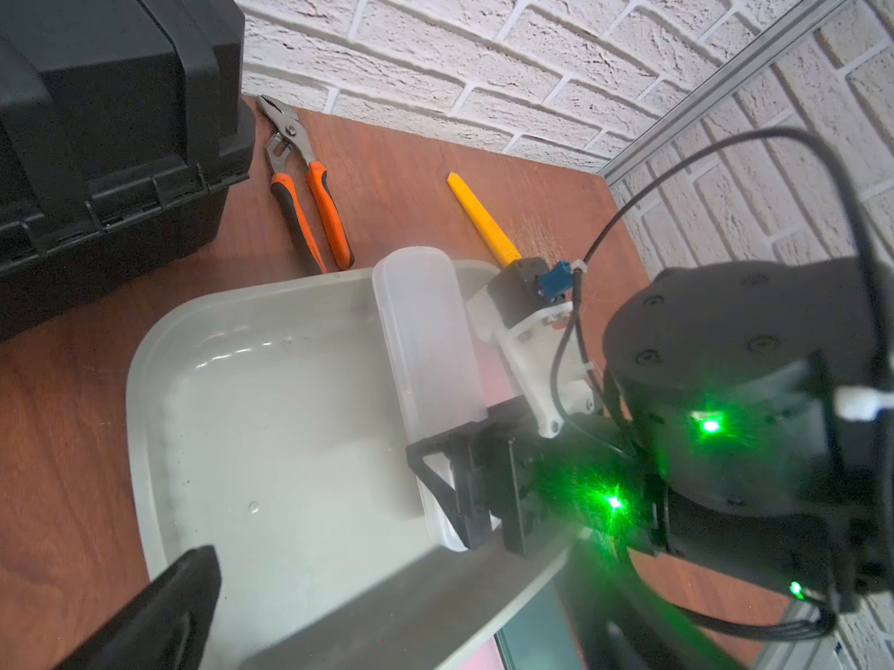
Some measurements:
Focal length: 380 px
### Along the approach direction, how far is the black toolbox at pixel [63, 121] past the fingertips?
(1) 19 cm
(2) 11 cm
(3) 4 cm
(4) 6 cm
2

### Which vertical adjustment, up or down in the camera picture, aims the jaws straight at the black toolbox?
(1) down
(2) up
2

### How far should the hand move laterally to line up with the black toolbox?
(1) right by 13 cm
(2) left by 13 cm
2

